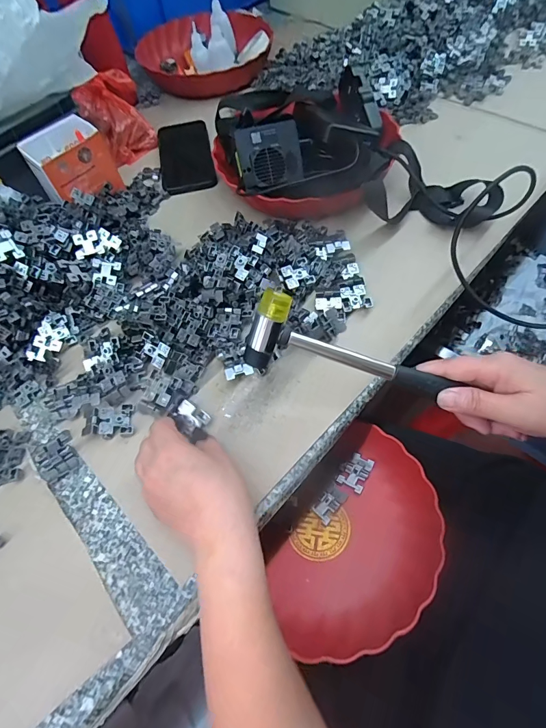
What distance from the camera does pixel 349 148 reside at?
0.46 m

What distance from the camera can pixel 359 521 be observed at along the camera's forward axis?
438mm

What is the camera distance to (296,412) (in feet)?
1.21

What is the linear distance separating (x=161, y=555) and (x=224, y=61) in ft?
2.65

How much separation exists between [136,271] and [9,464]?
0.804 feet

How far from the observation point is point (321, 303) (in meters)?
0.42

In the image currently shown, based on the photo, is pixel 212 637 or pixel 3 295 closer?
pixel 212 637

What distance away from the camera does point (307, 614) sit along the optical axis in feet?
1.28

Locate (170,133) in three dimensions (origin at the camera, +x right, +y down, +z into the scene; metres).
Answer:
(-0.170, -0.382, 0.631)

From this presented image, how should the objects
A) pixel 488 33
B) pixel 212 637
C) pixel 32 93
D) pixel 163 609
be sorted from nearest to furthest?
pixel 212 637 → pixel 163 609 → pixel 32 93 → pixel 488 33

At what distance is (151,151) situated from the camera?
613 mm

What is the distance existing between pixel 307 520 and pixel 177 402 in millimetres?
215

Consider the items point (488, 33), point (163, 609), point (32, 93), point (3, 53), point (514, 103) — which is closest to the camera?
point (163, 609)

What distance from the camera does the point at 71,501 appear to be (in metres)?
0.34

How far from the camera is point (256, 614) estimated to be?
241 millimetres

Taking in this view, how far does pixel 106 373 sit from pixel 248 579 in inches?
9.45

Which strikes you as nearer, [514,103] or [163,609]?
[163,609]

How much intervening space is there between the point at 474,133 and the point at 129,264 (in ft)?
1.75

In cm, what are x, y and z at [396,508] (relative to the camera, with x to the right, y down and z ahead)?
(14.1, 16.4, 43.4)

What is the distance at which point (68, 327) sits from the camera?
0.43 meters

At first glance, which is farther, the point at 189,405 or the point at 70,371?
the point at 70,371

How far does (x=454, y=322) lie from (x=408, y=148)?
1.010 feet

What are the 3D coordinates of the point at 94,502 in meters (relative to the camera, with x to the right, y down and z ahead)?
(-0.161, 0.125, 0.343)
